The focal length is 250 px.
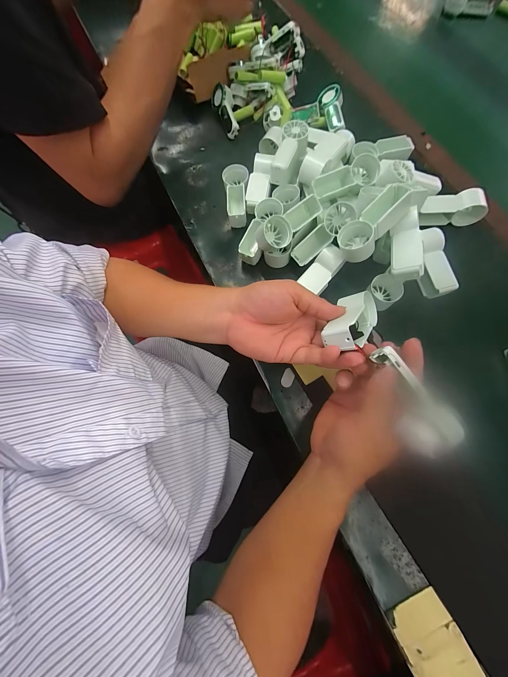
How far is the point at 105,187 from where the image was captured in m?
0.380

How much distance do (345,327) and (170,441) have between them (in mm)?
230

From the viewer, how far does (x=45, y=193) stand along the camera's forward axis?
0.536 metres

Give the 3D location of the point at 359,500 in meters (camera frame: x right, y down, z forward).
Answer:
(0.118, 0.182, 0.286)

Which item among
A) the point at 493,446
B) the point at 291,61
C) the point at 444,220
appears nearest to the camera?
the point at 493,446

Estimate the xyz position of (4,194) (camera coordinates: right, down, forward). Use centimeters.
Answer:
(-51.6, -29.8, 52.7)

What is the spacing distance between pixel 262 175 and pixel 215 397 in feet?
1.131

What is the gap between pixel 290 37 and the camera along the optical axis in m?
0.409

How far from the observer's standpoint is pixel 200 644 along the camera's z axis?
0.212 m

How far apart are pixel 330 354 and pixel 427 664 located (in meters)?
0.315

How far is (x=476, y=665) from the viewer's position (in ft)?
0.789

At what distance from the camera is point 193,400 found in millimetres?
338

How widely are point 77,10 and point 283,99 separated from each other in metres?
0.578

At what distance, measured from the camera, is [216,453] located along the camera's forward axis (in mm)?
344

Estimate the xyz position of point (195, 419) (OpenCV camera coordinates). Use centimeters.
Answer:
(-7.6, 10.5, 33.0)

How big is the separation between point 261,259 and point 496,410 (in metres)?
0.367

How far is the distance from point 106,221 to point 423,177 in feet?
2.210

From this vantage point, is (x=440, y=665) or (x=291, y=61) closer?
(x=440, y=665)

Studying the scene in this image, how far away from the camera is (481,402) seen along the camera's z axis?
332 mm

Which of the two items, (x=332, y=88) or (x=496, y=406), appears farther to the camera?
(x=332, y=88)

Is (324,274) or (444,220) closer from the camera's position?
(324,274)

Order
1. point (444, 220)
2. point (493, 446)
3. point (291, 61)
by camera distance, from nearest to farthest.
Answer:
point (493, 446)
point (444, 220)
point (291, 61)

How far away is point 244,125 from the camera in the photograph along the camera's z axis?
45.0 centimetres
